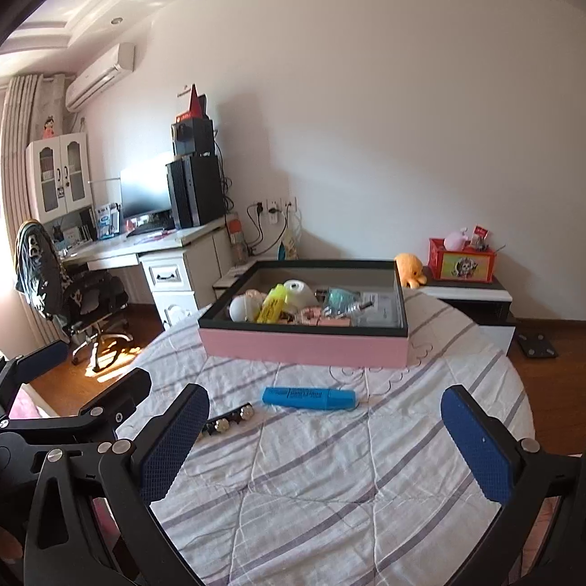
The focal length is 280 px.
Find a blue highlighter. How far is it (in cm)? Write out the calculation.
Pixel: (309, 398)
Endpoints: (262, 395), (358, 401)
Apparent size = sqrt((358 - 262)^2 + (401 - 395)^2) = 96 px
Physical size ≈ 10.6 cm
Depth = focal length * physical size / apparent size = 280 * 10.6 / 96 = 30.9 cm
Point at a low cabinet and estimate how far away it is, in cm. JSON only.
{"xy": [473, 293], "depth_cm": 117.3}
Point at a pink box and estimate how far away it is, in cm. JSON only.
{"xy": [304, 345], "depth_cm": 34.6}
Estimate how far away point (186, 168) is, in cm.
112.0
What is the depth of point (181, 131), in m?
1.074
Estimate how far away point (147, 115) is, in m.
1.285
